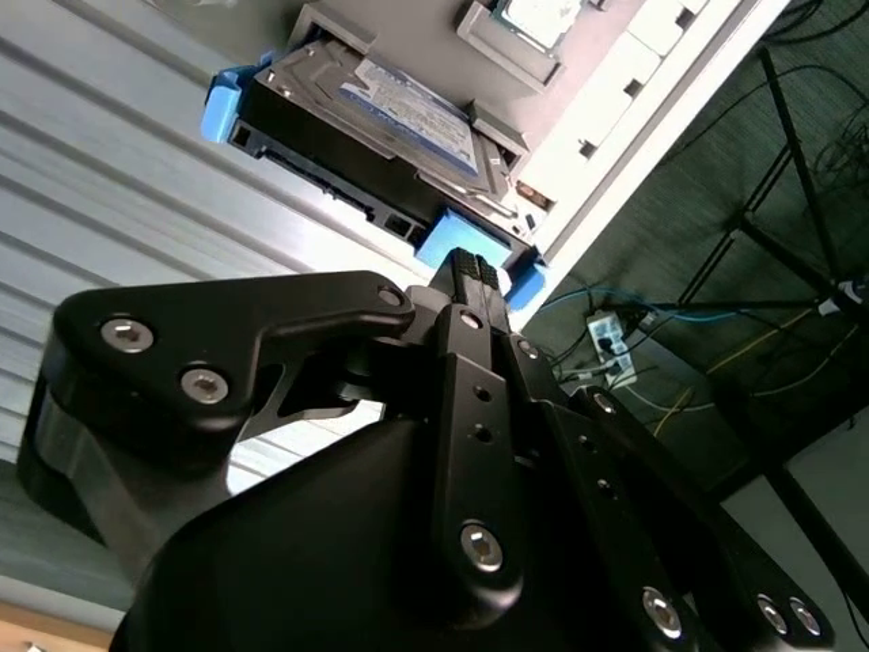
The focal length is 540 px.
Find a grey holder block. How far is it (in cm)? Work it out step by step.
Pixel: (486, 34)
Opposite edges: (497, 63), (517, 36)
Apparent size = sqrt((517 - 497)^2 + (63 - 36)^2) = 34 px
Actual size ≈ 1.6 cm
Distance from the camera = focal length * actual size / apparent size = 540 * 1.6 / 34 = 25.4 cm
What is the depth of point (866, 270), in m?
1.189
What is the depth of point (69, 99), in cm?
30.0
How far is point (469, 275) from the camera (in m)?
0.150
